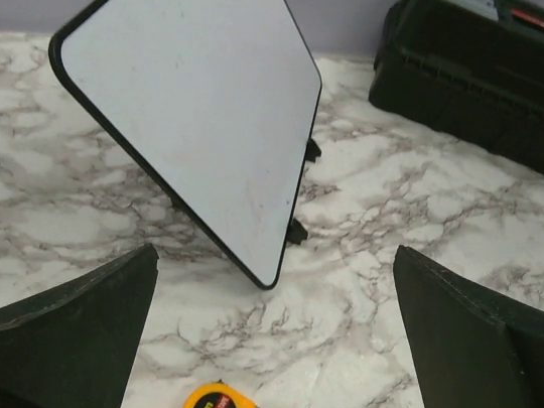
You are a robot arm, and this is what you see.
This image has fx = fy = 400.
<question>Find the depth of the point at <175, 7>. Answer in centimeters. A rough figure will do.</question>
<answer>36</answer>
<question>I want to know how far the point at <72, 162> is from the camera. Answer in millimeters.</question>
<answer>487</answer>
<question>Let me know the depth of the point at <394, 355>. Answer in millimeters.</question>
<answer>434</answer>
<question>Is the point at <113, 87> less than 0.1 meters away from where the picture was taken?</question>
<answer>no</answer>
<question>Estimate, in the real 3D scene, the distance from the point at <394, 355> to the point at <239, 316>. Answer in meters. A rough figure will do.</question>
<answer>0.18</answer>
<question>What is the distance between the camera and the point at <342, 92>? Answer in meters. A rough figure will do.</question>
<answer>0.72</answer>
